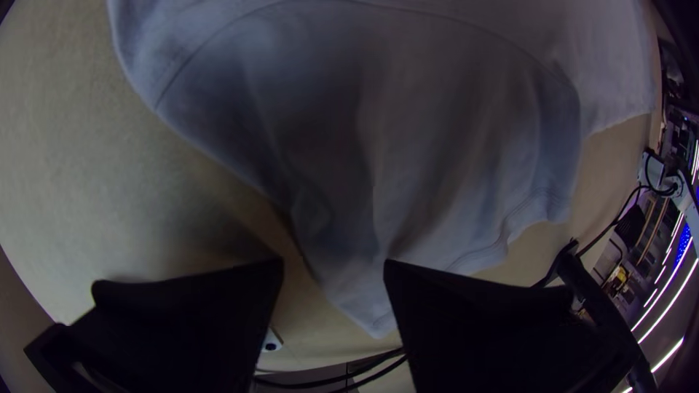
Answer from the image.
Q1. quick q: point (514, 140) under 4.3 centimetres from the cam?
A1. no

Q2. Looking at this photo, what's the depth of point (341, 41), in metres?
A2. ~0.069 metres

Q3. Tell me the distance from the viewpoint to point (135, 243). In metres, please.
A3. ~0.096 metres

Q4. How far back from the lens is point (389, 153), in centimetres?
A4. ~9.5 centimetres

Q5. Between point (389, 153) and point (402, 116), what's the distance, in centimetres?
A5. ~1.5 centimetres

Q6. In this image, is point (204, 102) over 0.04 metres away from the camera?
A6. yes

